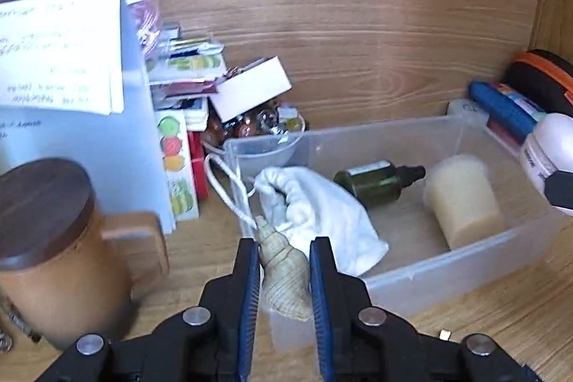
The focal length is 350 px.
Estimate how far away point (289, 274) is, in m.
0.118
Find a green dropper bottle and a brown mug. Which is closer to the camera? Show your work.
Green dropper bottle: pixel (377, 184), depth: about 30.8 cm
Brown mug: pixel (35, 228), depth: about 14.5 cm
Depths: 14.5 < 30.8
Answer: brown mug
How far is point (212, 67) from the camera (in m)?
0.270
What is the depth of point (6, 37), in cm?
15.4
